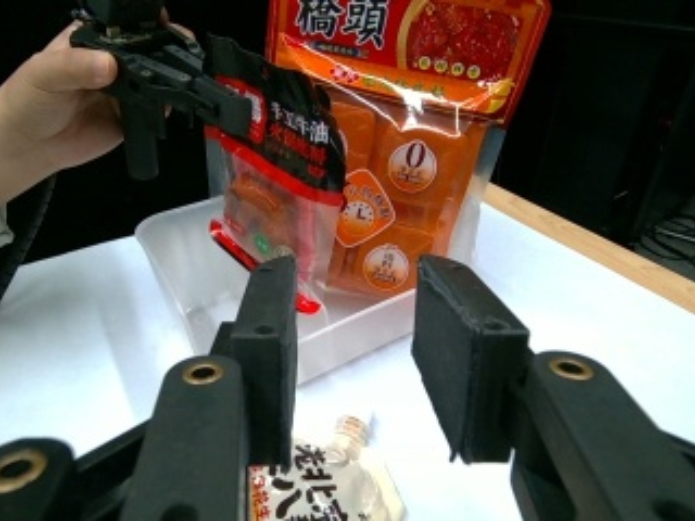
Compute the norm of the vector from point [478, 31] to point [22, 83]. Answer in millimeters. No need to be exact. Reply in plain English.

The vector from point [478, 31] to point [22, 83] has a length of 305 millimetres.

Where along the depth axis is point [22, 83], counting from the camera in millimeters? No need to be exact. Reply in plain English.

The estimated depth of point [22, 83] from the camera is 297 millimetres.

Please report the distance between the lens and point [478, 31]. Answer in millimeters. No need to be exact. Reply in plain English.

From the viewpoint of this photo, point [478, 31] is 320 millimetres away.

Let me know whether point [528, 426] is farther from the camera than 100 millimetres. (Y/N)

N

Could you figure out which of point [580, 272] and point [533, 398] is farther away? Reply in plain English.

In terms of distance to the camera, between point [580, 272] and point [533, 398] the larger belongs to point [580, 272].

